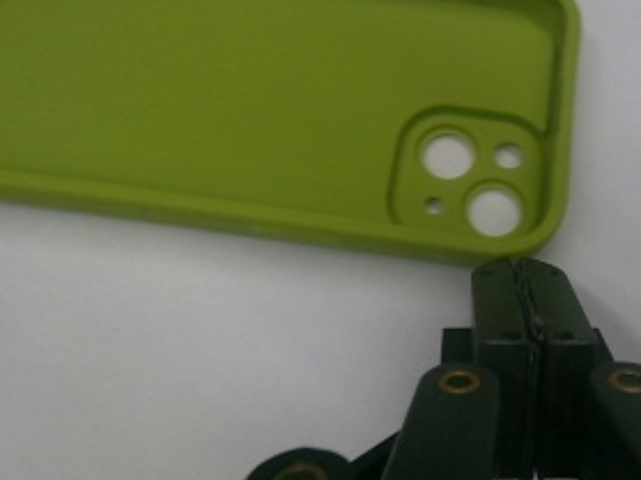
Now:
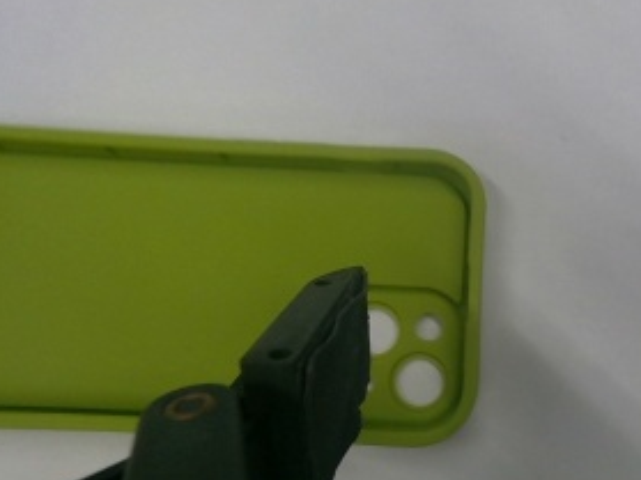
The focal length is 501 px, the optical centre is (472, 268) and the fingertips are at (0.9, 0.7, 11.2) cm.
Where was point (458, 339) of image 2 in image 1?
[541, 170]
